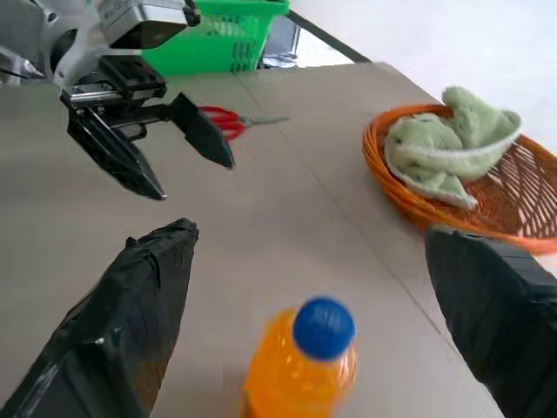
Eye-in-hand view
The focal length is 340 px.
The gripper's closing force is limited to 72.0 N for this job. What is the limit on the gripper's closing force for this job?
72.0 N

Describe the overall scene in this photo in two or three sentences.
A robot's wrist camera looks over a pale grey-beige tabletop, with black gripper fingers at the lower edges and another robot gripper at the upper left. Several everyday items sit on the table, including a drink bottle, a pair of scissors and a woven basket holding a cloth. A green plastic basket is partly visible at the top.

Give an estimate of the distance between the point at (68, 64) and the red-handled scissors at pixel (228, 123). Report lengths in inches. No need to be exact. Reply in plain English.
Straight-line distance, the point at (68, 64) to the red-handled scissors at pixel (228, 123): 11 in.

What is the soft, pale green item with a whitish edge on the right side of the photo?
A cloth or small towel

Am I right that the point at (387, 242) is closer to the camera than the point at (135, 101), or not? (yes/no)
No.

Between the point at (391, 195) and the red-handled scissors at pixel (228, 123), which is nearer the lens? Use a full sentence.
In the comparison between the red-handled scissors at pixel (228, 123) and the point at (391, 195), the closer to the camera is the point at (391, 195).

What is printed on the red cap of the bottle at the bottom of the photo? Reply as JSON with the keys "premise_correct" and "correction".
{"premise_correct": false, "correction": "The bottle's cap is blue, not red, and no print can be made out on it."}

How far away does the point at (540, 246) sit from the point where this was shot? Report lengths in inches. No need to be exact. Use a full sentence.
The distance between the camera and the point at (540, 246) comes out to 13 in.

